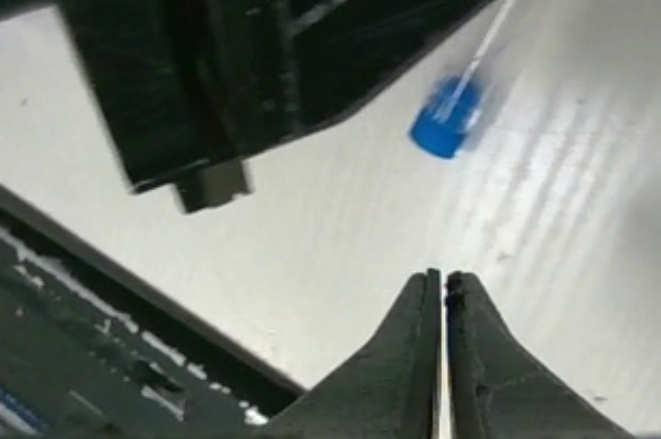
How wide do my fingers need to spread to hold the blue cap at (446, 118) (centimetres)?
1.3 centimetres.
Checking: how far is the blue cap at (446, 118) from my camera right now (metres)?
0.197 metres.
